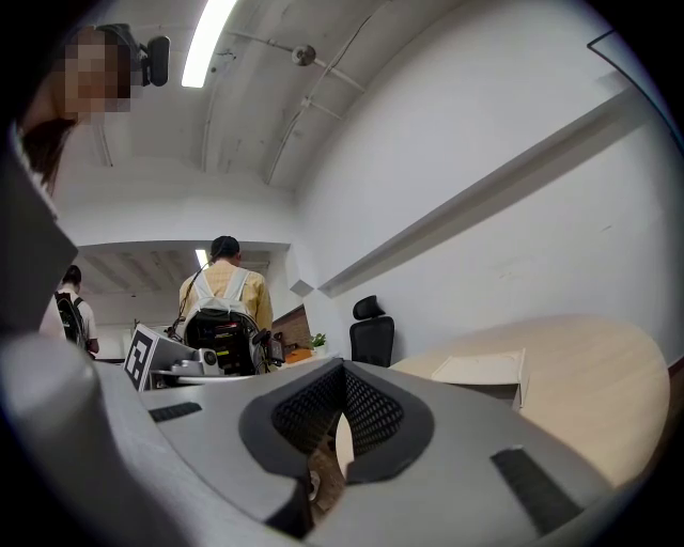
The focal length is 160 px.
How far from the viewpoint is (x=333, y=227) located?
5.222 ft

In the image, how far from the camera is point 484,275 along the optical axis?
73.5cm

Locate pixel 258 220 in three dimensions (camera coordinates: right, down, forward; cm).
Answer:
(-108.4, -71.1, 187.8)

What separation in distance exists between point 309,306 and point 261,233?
1.104 meters

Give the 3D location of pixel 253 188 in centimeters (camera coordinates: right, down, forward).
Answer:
(-128.9, -127.1, 200.8)

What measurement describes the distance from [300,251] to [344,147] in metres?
1.301

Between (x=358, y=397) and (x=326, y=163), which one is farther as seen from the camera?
(x=326, y=163)

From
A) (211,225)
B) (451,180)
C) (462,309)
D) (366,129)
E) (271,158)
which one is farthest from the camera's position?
(271,158)

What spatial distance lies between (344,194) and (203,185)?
1924 millimetres

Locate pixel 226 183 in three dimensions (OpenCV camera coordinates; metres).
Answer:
(-1.623, -1.293, 1.780)

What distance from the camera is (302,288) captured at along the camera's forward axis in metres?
1.995

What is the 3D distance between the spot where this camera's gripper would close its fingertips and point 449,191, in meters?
1.008

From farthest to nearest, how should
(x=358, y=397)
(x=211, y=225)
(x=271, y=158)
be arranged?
1. (x=271, y=158)
2. (x=211, y=225)
3. (x=358, y=397)

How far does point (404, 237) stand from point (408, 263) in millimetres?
191

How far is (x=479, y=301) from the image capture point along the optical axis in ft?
2.488

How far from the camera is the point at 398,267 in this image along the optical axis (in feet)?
3.975

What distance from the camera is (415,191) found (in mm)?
904

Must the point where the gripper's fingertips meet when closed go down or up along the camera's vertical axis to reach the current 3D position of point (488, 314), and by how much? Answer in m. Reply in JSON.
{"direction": "down", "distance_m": 0.166}

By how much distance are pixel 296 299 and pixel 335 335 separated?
1.132m

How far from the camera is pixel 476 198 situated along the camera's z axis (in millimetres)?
726

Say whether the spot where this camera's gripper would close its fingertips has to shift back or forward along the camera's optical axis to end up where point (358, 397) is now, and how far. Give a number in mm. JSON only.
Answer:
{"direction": "back", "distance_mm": 20}

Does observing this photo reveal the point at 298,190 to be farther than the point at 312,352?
Yes

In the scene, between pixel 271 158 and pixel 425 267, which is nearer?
pixel 425 267

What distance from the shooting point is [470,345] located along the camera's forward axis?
25.77 inches

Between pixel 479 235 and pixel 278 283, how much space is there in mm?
3473

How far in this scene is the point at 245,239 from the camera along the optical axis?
5.569ft

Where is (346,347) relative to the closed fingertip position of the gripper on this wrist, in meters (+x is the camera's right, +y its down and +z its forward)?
(0.056, 0.752, 1.607)
